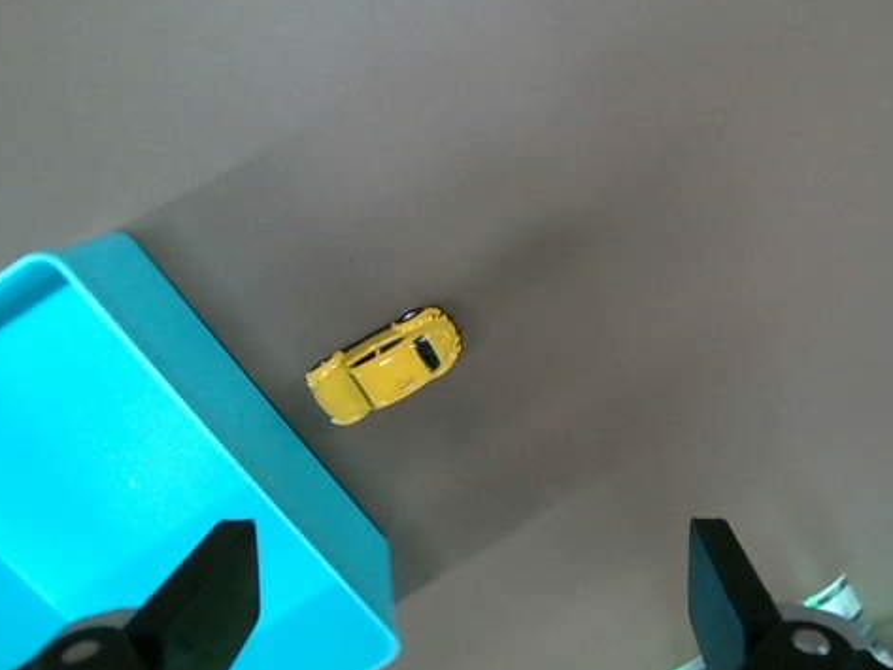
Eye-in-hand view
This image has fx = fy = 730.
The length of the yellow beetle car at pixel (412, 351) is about 104 mm.
